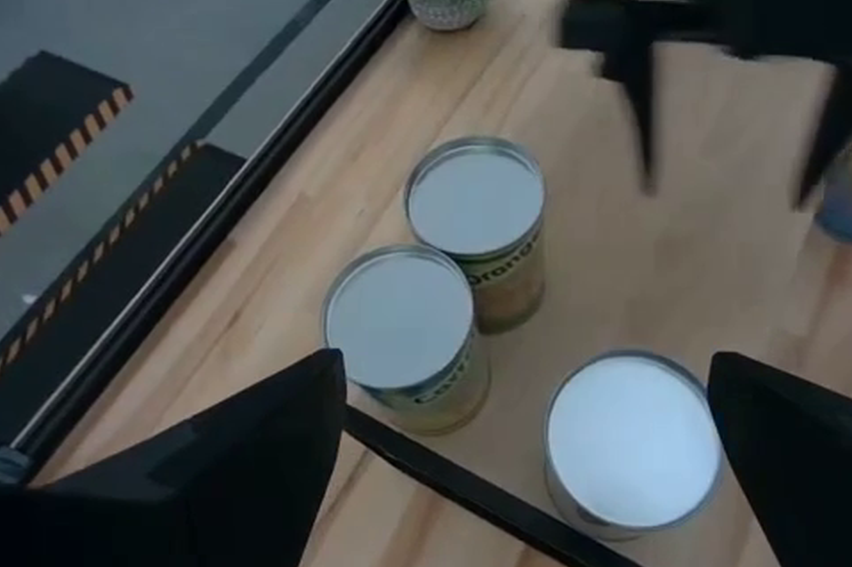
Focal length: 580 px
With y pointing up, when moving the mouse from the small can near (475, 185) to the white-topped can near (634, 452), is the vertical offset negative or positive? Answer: negative
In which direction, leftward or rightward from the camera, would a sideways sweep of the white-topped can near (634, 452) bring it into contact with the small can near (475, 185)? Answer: leftward
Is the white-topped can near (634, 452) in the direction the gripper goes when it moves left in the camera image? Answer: no
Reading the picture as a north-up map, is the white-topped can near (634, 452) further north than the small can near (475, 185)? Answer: no
